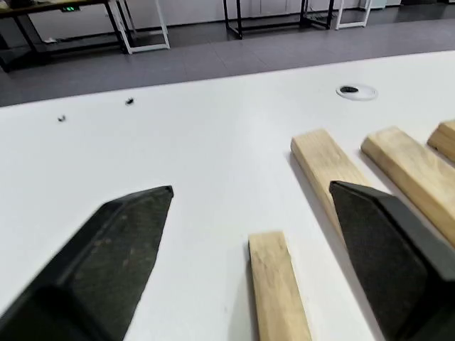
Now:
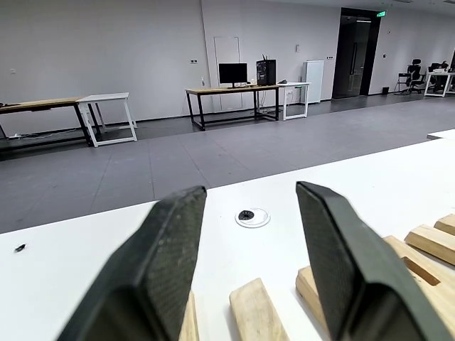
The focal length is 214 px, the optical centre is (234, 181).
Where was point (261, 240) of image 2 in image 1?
[373, 110]
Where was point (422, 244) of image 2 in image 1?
out of view
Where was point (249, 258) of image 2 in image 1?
[365, 122]
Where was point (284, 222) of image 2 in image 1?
[394, 98]
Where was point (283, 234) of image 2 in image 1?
[396, 107]
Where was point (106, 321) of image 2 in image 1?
on the gripper
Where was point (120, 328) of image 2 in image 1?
on the gripper
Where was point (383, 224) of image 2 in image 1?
out of view
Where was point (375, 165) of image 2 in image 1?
out of view
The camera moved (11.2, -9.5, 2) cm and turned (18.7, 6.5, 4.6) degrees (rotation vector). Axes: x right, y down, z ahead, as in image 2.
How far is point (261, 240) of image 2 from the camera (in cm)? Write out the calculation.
Match in image 1: (373, 110)
Lens distortion: small
Corrected for the turn = (373, 110) rotated by (-18.7, -6.5, -4.6) degrees = (332, 176)
Disparity in x = 332 - 261 = 71 px
Pixels from centre = 332 - 234 = 98 px
Depth = (focal length * move right - pixels from centre * move ahead) / disparity = (214 * 11.2 - 98 * 2) / 71 = (2396.8 - 196) / 71 = 2200.8 / 71 = 31.0 cm
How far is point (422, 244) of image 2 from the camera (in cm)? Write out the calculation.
Match in image 1: out of view, so can't triangulate
Estimated depth ≈ 27.2 cm
